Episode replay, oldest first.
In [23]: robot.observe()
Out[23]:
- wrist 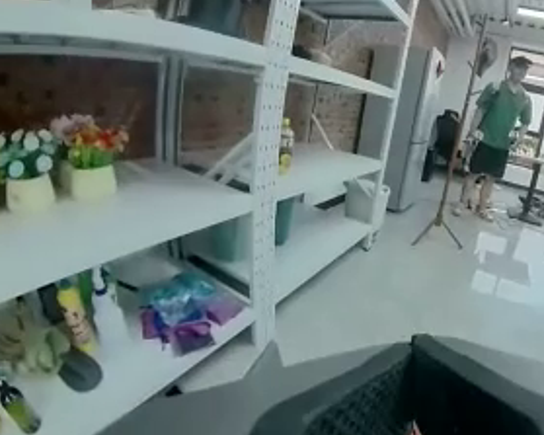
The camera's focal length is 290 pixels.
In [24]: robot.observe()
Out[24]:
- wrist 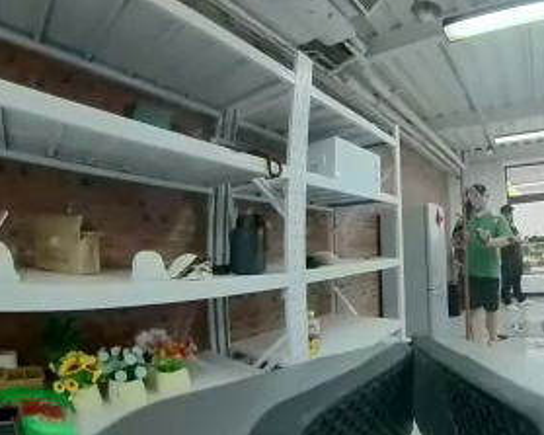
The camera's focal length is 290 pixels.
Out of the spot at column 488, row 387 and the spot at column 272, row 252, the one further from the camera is the spot at column 272, row 252.
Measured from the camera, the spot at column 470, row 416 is six centimetres away.
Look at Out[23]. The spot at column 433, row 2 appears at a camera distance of two hundred eighty-seven centimetres.
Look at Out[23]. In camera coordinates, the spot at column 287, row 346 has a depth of one hundred seventeen centimetres.
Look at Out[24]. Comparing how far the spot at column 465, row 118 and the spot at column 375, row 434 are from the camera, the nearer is the spot at column 375, row 434.
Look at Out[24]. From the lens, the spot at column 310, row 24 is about one hundred seventy-three centimetres away.
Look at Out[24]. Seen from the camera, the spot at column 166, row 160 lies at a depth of one hundred four centimetres.
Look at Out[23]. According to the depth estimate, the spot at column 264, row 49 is seventy-six centimetres from the camera.
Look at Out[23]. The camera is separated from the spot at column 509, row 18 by two hundred ninety-one centimetres.
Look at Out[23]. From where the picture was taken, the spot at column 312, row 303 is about one hundred forty-one centimetres away.
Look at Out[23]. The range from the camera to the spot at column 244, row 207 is ninety-two centimetres.
